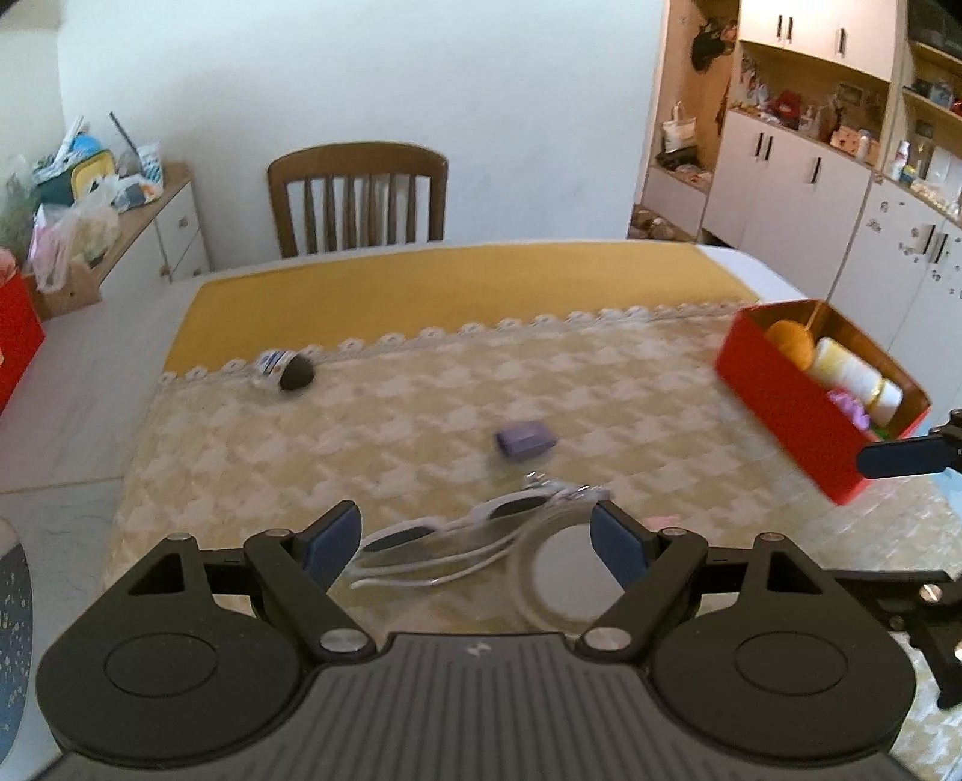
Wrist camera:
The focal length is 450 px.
Starting from the centre of the picture, which direction leads away from the red box @ column 789, row 402, left or right?
A. left
B. right
Answer: A.
Would cropping away the right half of this picture keep the part of the red box @ column 789, row 402 in view?
A. yes
B. no
Answer: B.
